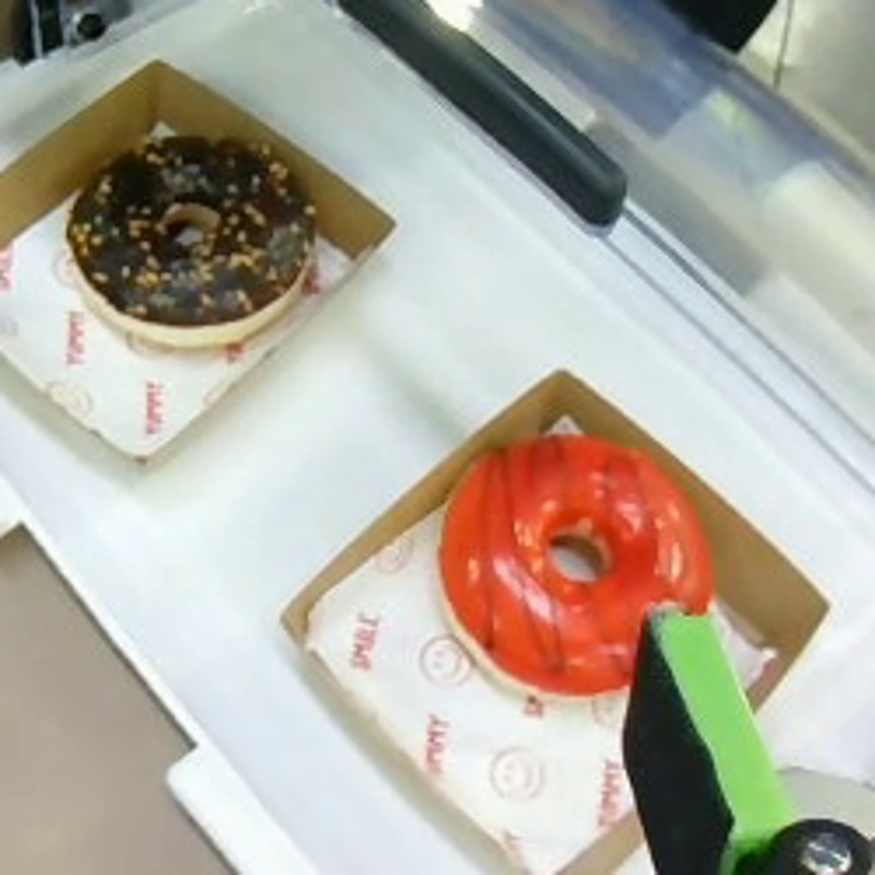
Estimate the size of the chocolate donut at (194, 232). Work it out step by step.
Real size ≈ 9.1 cm
Opposite edges: (71, 241), (313, 241)
Apparent size = 313 − 71 = 242 px
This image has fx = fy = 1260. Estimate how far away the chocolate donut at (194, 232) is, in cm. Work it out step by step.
Distance from the camera = focal length × real size / apparent size = 1260 × 9.1 / 242 = 47.4 cm
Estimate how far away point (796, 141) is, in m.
0.323
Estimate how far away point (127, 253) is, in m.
0.471
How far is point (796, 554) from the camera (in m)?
0.439
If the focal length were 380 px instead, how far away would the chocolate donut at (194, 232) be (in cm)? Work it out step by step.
Distance from the camera = focal length × real size / apparent size = 380 × 9.1 / 242 = 14.3 cm
